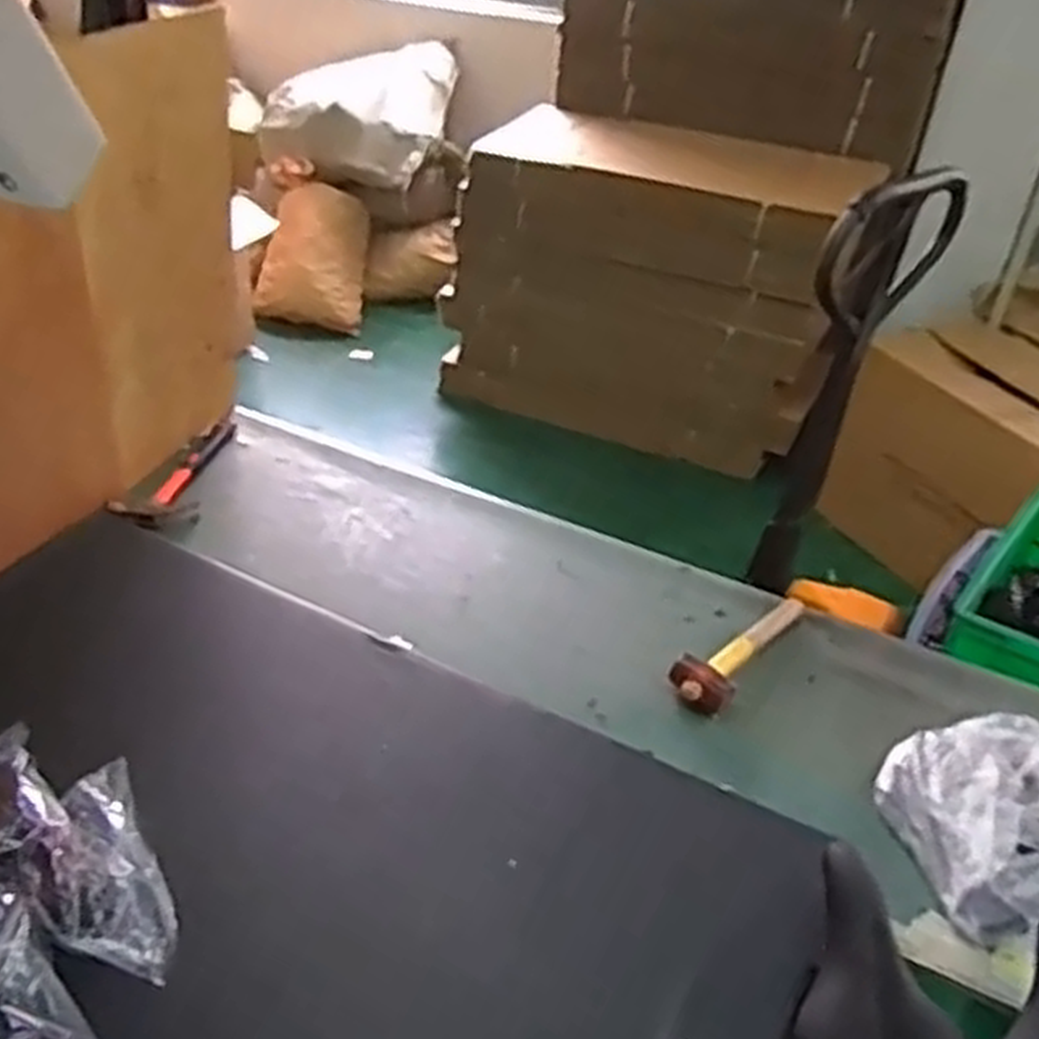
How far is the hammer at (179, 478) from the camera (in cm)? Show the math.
Edge pixels: (108, 512), (234, 419)
Actual span parallel to the image plane ≈ 26.3 cm
Apparent span = √((234 - 108)² + (512 - 419)²) = 157 px
Focal length ≈ 1060 px
Distance = focal length × actual span / apparent span = 1060 × 26.3 / 157 = 177.6 cm
